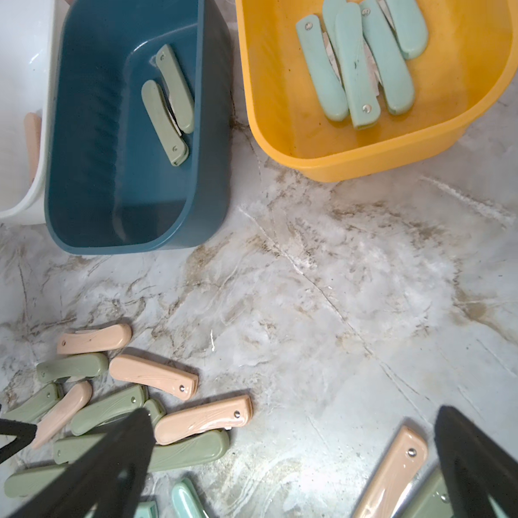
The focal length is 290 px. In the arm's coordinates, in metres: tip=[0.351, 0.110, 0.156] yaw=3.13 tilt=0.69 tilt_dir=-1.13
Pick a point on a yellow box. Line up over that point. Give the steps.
Yellow box: pixel (464, 69)
Where the gripper would land: (358, 354)
Gap right in the image ≈ 0.084 m
Gap up in the image ≈ 0.198 m
Image right, in the arm's axes = (cos(yaw), sin(yaw)) = (cos(3.13), sin(3.13)) = (-1.000, 0.012)
Image up, in the arm's axes = (-sin(yaw), cos(yaw)) = (-0.012, -1.000)
Move = gap right * image right + gap up * image up = 0.084 * (-1.000, 0.012) + 0.198 * (-0.012, -1.000) = (-0.086, -0.197) m
Target = tip + move = (0.351, 0.110) + (-0.086, -0.197) = (0.265, -0.087) m
Length of the move = sqrt((-0.086)^2 + (-0.197)^2) = 0.215 m
Lined up before moving (within 0.02 m)? 0.215 >= 0.02, so no
